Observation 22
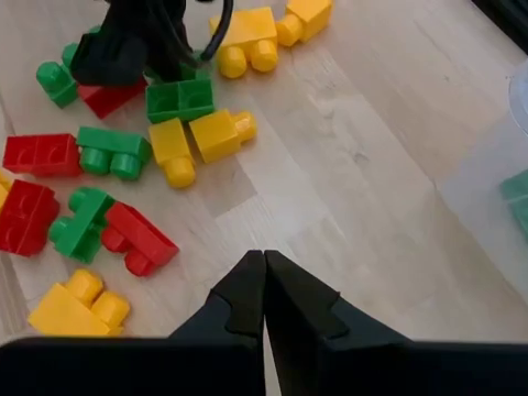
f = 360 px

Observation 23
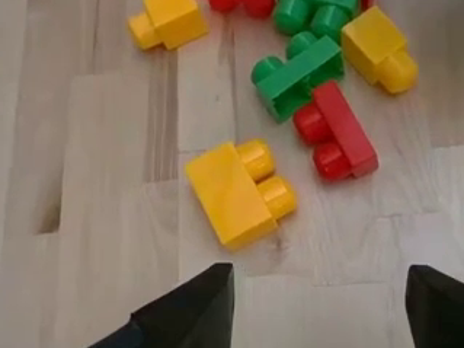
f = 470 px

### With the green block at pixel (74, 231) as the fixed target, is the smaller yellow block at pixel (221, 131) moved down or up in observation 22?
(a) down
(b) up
a

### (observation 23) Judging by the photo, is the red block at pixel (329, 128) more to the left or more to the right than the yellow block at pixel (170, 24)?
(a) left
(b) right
b

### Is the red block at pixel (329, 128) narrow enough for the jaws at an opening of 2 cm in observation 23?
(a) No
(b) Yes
a

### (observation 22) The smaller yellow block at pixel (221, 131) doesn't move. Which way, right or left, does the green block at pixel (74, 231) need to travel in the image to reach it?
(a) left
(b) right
b

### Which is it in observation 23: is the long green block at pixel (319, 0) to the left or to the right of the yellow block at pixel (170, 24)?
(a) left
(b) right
b

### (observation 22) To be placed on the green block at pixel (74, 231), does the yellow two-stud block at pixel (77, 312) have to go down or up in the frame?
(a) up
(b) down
a

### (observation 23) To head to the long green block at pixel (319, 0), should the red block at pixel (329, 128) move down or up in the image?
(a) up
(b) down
a

